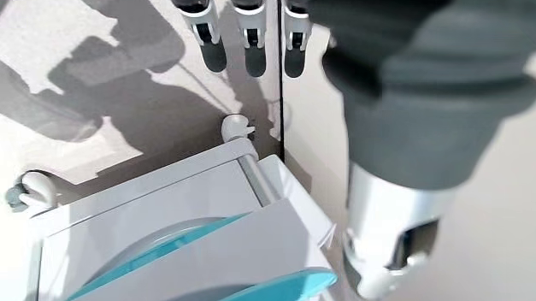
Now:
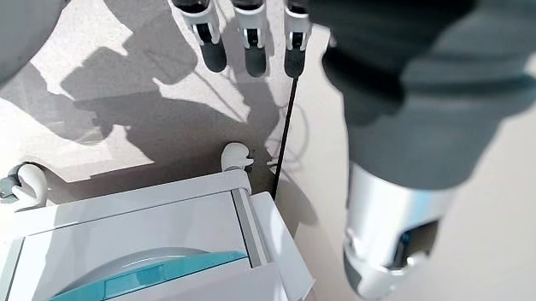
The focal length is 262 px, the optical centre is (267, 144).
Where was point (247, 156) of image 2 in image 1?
[247, 125]
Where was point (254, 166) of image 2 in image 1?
[256, 133]
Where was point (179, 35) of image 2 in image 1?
[148, 6]
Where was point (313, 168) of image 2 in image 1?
[314, 122]
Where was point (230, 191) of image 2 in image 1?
[236, 159]
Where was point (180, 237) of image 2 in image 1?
[196, 210]
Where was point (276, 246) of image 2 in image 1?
[292, 202]
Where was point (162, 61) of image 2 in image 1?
[138, 38]
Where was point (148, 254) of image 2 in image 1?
[168, 231]
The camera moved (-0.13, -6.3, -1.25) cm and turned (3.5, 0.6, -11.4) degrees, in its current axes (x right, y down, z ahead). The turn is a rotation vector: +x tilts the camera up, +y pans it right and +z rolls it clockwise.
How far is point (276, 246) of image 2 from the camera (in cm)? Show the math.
Same point in image 1: (292, 202)
Lens distortion: small
Corrected for the turn = (292, 202) rotated by (-3.5, -0.6, 11.4) degrees = (276, 223)
Disparity in y = 223 - 246 = -23 px
Pixels from centre = 223 - 144 = 79 px
Depth = (focal length * move down - pixels from centre * move ahead) / disparity = (262 * (-6.3) - 79 * (-1.25)) / (-23) = (-1650.6 - (-98.75)) / (-23) = -1551.85 / (-23) = 67.5 cm
